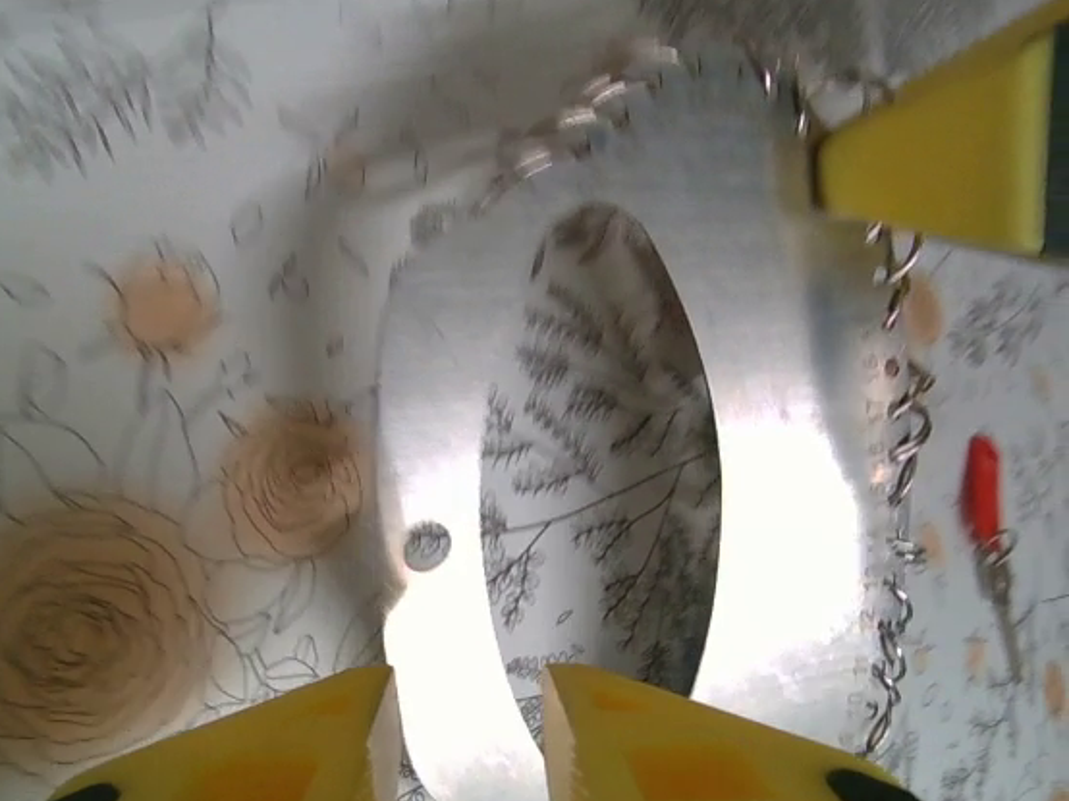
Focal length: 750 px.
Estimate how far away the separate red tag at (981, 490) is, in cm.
30.0
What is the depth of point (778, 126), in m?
0.154
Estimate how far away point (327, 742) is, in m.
0.072
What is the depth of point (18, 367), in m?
0.116
